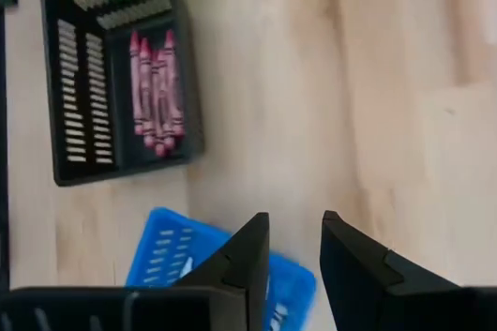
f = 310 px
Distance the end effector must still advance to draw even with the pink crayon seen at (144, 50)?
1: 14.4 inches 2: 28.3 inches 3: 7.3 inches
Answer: 3
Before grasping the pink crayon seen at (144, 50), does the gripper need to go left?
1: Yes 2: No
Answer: 1
